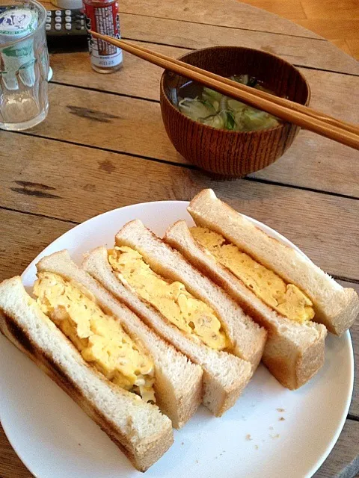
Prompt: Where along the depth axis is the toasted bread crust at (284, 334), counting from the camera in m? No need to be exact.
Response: Approx. 0.41 m.

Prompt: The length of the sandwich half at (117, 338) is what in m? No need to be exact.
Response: Approx. 0.12 m.

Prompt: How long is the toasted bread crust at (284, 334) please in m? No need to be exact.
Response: Approx. 0.11 m.

